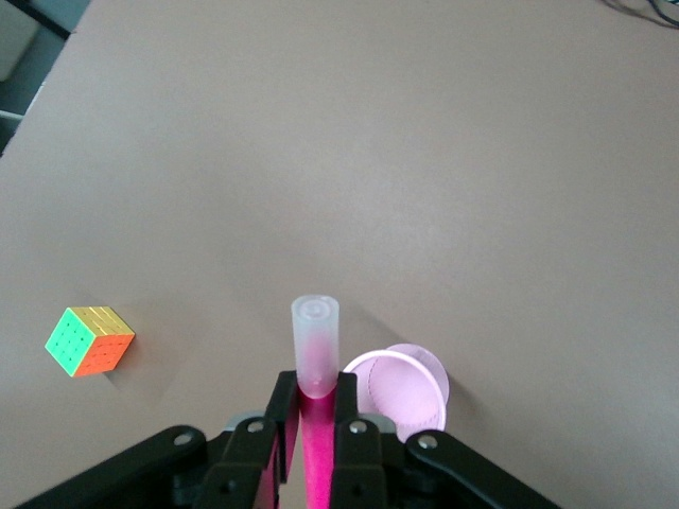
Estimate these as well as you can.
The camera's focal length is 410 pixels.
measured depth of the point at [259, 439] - 4.4 inches.
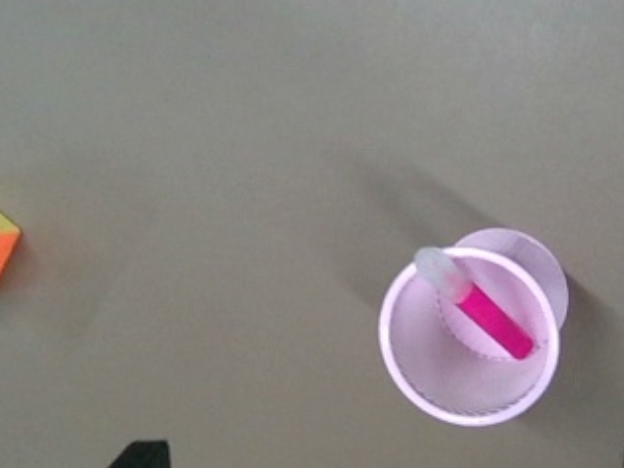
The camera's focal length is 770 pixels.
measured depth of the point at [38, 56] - 22.4 inches.
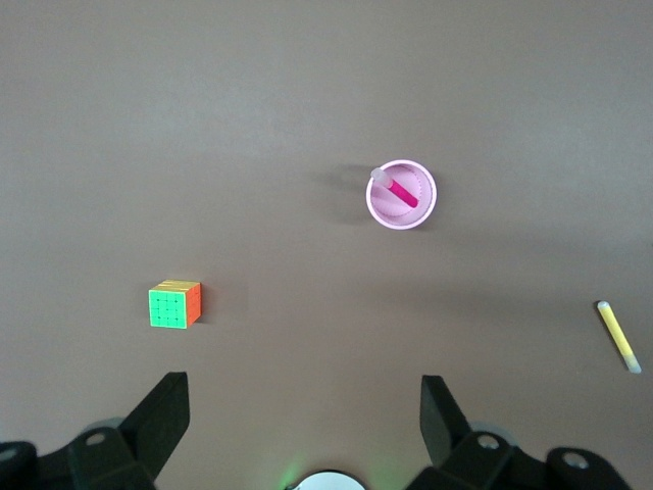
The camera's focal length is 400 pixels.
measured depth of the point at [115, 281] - 26.4 inches.
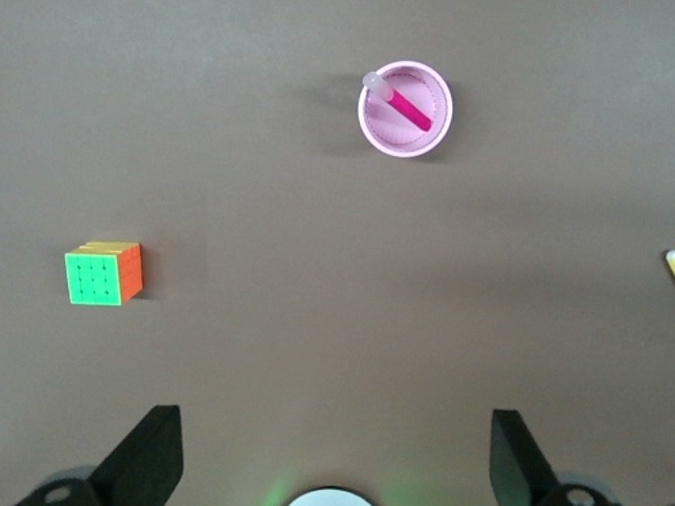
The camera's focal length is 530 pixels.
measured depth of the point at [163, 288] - 26.2 inches.
